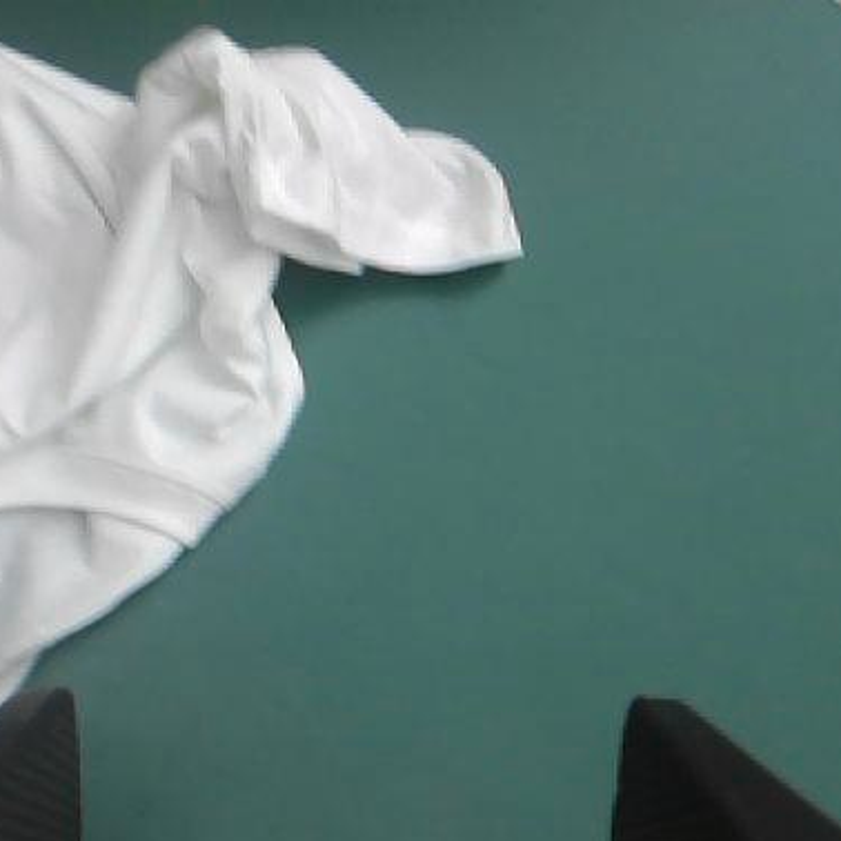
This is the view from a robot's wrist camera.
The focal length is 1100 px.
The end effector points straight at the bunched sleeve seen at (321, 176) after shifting 8 mm to the left and 35 mm up.
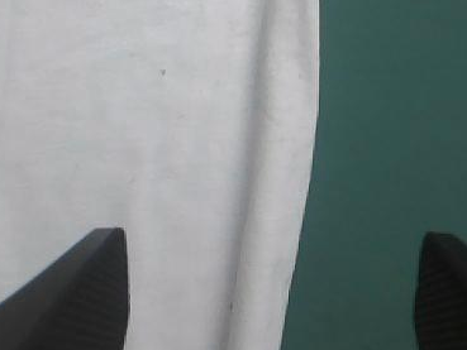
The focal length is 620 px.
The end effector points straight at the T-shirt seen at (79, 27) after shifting 86 mm to the left and 9 mm up.
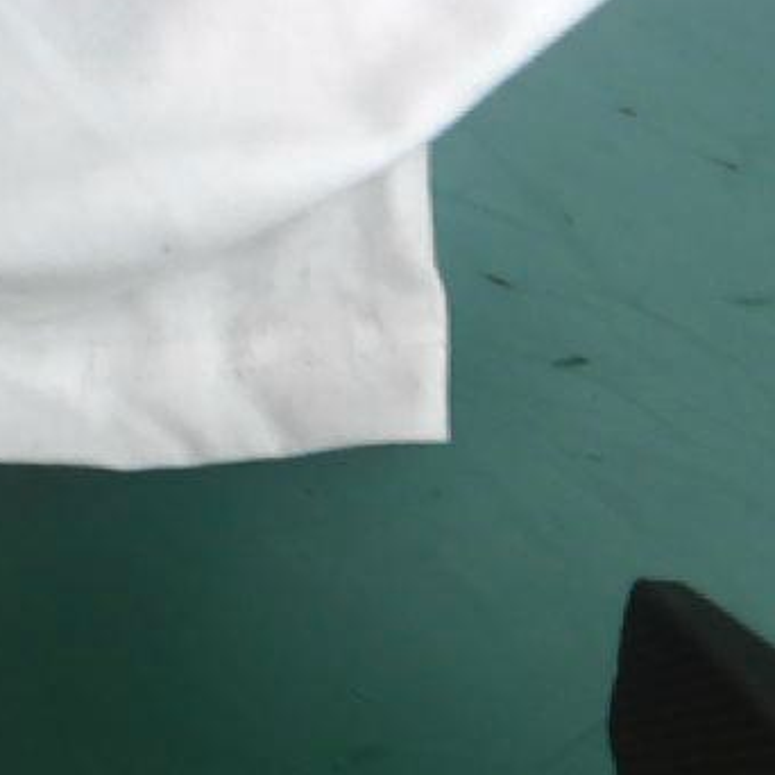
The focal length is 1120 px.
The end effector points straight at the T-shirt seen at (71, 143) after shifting 32 mm to the left and 44 mm up.
